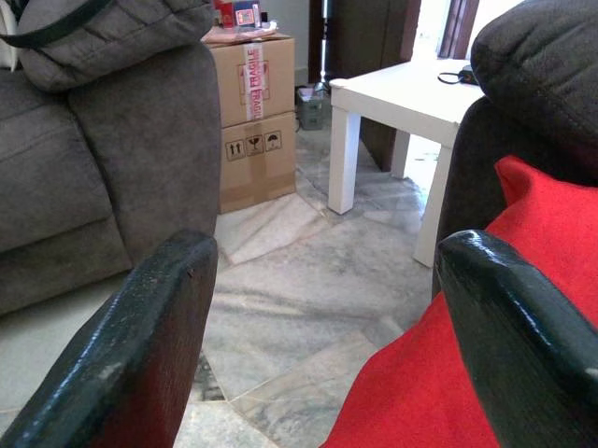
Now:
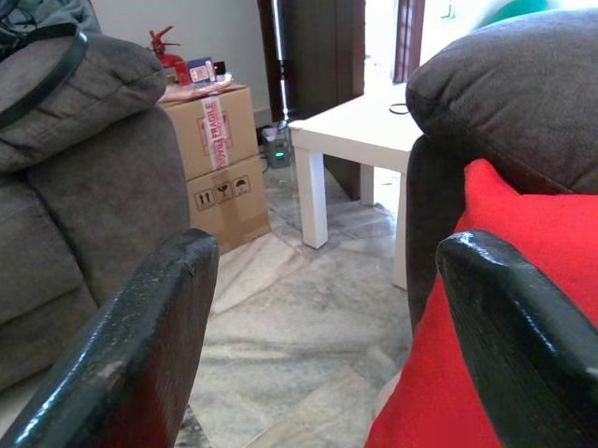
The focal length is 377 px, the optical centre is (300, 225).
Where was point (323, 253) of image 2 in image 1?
[346, 219]
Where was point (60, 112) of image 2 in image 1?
[106, 34]
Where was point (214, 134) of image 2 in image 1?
[252, 84]
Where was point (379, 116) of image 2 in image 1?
[426, 82]
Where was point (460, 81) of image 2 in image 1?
[540, 36]
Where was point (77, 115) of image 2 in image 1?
[122, 39]
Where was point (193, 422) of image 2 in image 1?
[203, 361]
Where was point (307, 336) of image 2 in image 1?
[322, 297]
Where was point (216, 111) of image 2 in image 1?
[257, 59]
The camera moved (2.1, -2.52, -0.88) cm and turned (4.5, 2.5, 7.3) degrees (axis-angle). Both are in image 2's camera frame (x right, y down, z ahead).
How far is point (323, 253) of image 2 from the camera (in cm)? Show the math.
Match in image 1: (346, 219)
Lens distortion: small
Without the rotation = (346, 219) rotated by (-4.5, -2.5, -7.3) degrees = (330, 244)
Shift in y = 244 − 253 = -9 px, too small to triangulate
Estimated depth ≈ 104.7 cm
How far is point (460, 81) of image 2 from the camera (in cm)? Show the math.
Match in image 1: (540, 36)
Lens distortion: small
Without the rotation = (540, 36) rotated by (-4.5, -2.5, -7.3) degrees = (487, 50)
Shift in y = 50 − 81 = -31 px
Pixels from centre = 50 − 225 = -175 px
Depth = (focal length × move down − pixels from centre × move ahead) / shift = (377 × (-2.52) − (-175) × (-0.88)) / (-31) = (-950.04 − 154) / (-31) = -1104.04 / (-31) = 35.6 cm
